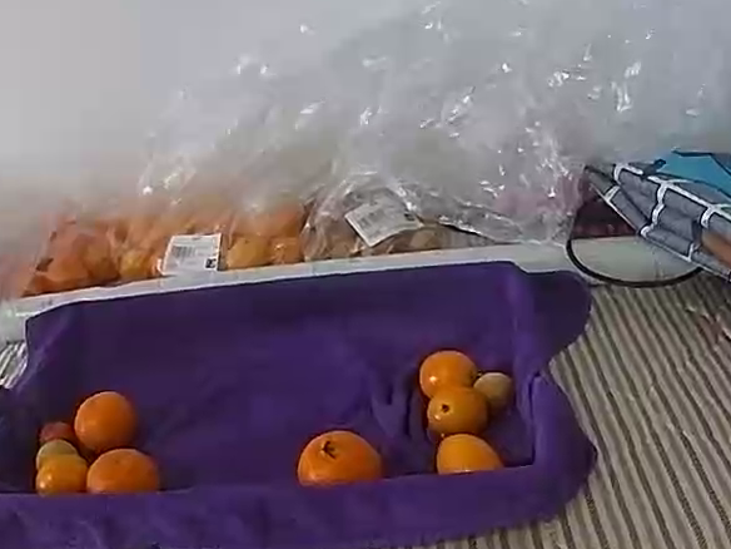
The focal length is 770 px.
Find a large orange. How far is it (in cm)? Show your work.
Location: (338, 458)
Opposite edges: (299, 457), (381, 457)
Apparent span = 381 − 299 = 82 px
Actual span ≈ 4.2 cm
Distance from the camera = focal length × actual span / apparent span = 770 × 4.2 / 82 = 39.4 cm
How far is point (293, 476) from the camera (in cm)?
41.2
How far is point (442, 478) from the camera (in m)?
0.36
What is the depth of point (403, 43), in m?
0.60
